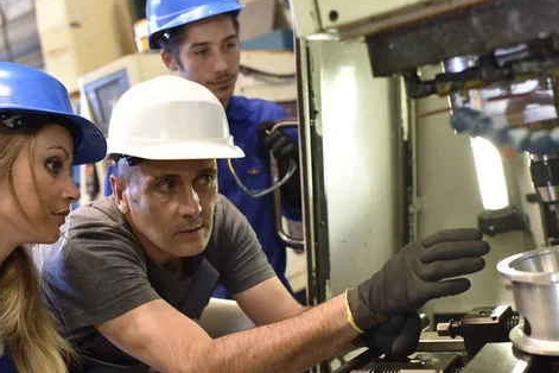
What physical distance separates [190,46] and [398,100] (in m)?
0.60

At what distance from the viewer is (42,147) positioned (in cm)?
111

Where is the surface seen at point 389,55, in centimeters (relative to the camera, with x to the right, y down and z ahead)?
(14, -17, 85)

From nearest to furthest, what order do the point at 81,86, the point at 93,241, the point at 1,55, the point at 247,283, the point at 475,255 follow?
1. the point at 475,255
2. the point at 93,241
3. the point at 247,283
4. the point at 81,86
5. the point at 1,55

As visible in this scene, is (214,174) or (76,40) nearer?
(214,174)

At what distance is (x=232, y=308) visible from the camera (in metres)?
1.66

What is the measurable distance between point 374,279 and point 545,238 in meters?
0.57

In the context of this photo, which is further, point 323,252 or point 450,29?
point 323,252

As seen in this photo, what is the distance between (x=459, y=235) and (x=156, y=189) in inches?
22.5

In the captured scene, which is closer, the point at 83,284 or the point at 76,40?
the point at 83,284

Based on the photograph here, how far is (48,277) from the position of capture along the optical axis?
1.26 meters

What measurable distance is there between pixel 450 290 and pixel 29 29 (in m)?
3.71

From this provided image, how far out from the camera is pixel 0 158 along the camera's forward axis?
3.49 ft

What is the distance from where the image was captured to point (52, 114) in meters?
1.16

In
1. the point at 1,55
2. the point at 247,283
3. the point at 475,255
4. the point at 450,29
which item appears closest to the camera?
the point at 450,29

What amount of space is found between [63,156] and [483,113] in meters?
0.70

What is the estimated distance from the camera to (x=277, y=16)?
3.11 meters

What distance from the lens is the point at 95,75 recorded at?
2652 millimetres

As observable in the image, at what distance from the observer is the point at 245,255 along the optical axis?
1.51 metres

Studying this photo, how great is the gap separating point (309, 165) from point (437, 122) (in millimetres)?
520

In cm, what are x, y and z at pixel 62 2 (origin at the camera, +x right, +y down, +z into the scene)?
(-97, -82, 293)

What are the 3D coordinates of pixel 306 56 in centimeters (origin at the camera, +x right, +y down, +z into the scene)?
(5, -23, 121)

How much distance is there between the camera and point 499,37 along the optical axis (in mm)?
771
